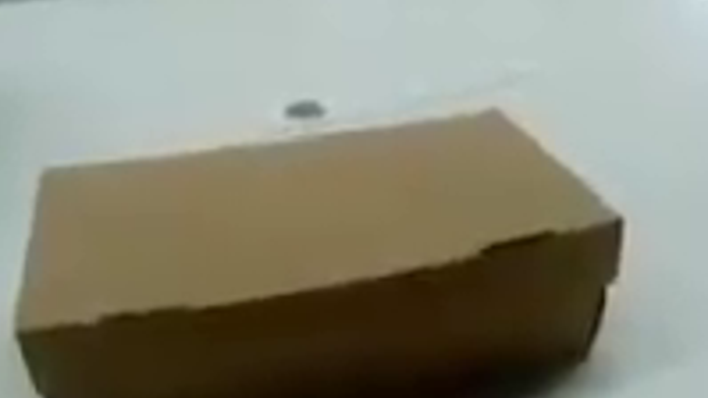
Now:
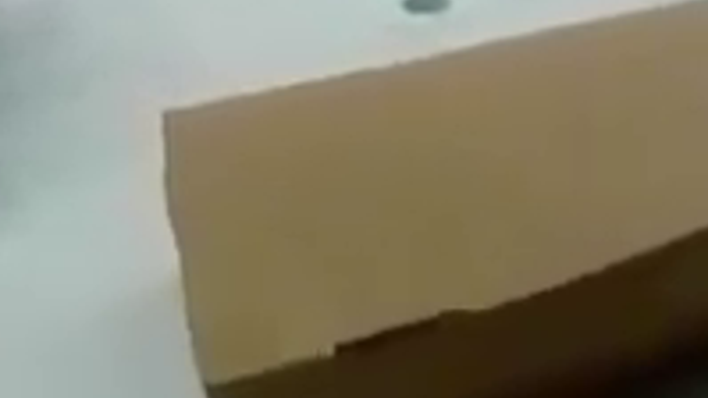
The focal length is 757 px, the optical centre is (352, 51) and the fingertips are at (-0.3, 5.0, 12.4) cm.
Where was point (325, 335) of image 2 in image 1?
[95, 310]
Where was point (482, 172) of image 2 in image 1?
[248, 224]
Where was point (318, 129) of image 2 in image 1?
[149, 188]
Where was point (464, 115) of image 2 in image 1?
[255, 186]
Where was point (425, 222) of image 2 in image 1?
[194, 252]
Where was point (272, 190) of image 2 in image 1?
[102, 225]
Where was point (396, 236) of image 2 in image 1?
[172, 260]
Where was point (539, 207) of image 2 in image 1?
[277, 250]
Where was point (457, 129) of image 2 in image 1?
[245, 195]
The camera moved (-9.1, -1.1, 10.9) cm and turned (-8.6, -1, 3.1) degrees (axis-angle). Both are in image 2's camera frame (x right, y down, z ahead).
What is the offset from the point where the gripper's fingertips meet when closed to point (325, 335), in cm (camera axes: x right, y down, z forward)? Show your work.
In image 1: (95, 310)
Lens distortion: too large to triangulate
Depth ≈ 21.2 cm
Right of the camera ≈ -0.8 cm
Down from the camera ≈ 8.4 cm
Offset = (right, down, depth) - fingertips = (-0.8, 8.4, 21.2) - (-0.3, 5.0, 12.4) = (-0.5, 3.4, 8.8) cm
Would closing now pinch that exact spot? no
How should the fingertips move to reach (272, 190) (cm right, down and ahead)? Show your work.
In image 1: (102, 225)
Lens distortion: too large to triangulate
Depth ≈ 27.6 cm
Right of the camera = (x - centre x) · depth / focal length = (272 - 352) · 27.6 / 757 = -2.9 cm
Down from the camera = (y - centre y) · depth / focal length = (190 - 51) · 27.6 / 757 = 5.1 cm
Offset = (right, down, depth) - fingertips = (-2.9, 5.1, 27.6) - (-0.3, 5.0, 12.4) = (-2.6, 0.1, 15.2) cm
Would closing now pinch that exact spot? no
